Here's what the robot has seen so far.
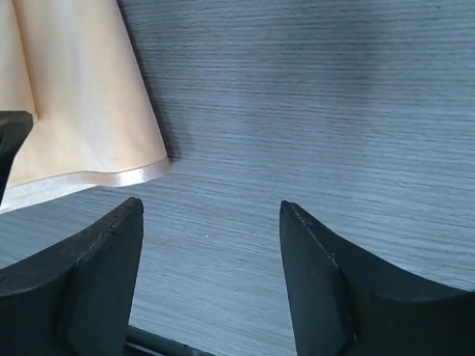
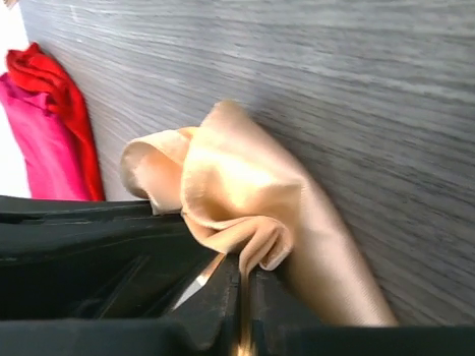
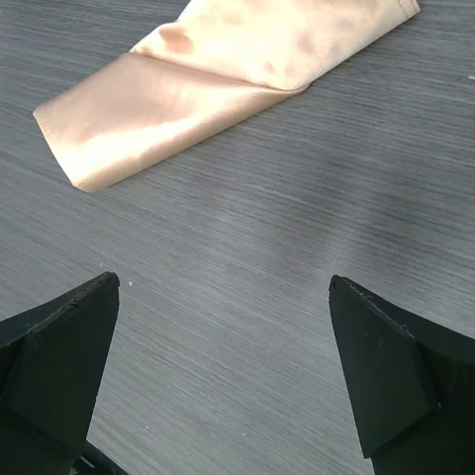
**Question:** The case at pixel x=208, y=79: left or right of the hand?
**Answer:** Left.

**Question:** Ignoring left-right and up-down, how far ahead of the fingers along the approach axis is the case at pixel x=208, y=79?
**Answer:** 146 millimetres.

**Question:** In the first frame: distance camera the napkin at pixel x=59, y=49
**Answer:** 255 millimetres.

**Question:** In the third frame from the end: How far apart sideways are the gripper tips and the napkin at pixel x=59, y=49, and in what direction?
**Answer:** Left: 97 millimetres.

